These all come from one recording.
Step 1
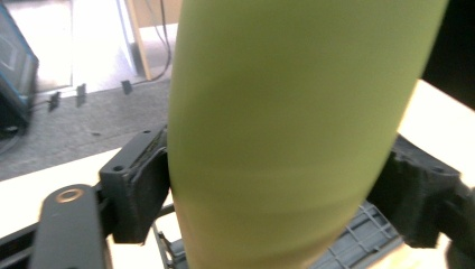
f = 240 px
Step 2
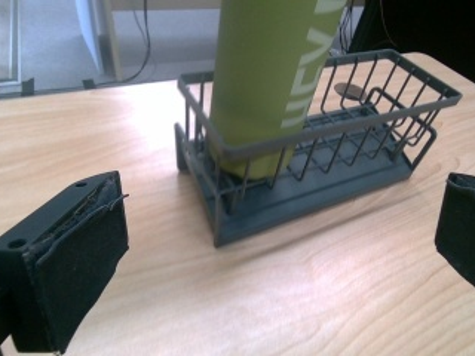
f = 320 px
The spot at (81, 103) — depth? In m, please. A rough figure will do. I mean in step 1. Around 1.4 m.
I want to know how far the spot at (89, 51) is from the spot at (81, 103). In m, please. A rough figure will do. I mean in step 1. Around 0.6 m.
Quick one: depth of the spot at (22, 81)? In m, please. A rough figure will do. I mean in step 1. Around 1.3 m.
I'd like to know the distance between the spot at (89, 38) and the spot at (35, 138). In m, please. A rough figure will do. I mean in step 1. Around 1.0 m.
